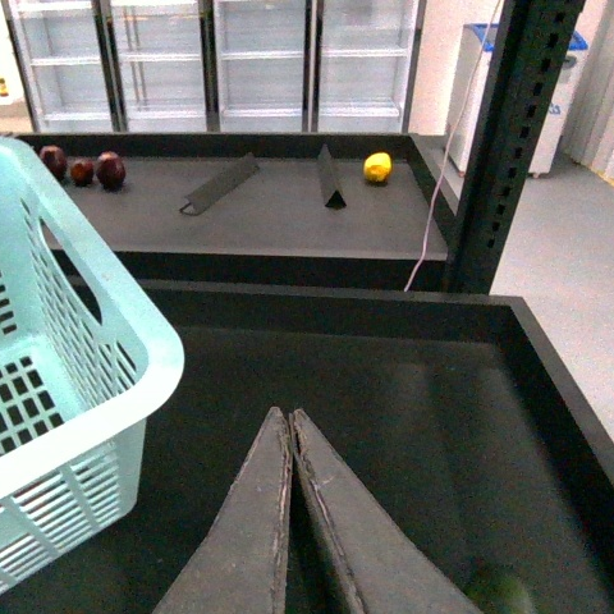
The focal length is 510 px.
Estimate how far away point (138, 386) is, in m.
0.240
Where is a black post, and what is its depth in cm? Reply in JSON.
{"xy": [507, 142], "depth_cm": 63.7}
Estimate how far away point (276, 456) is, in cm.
8.3
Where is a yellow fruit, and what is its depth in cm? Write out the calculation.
Location: (379, 168)
Edges: (377, 152), (377, 184)
Span in pixels = 184 - 152 = 32 px
Real span: about 8.4 cm
Distance = focal length * real span / span in pixels = 510 * 8.4 / 32 = 133.9 cm
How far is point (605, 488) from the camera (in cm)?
48.9
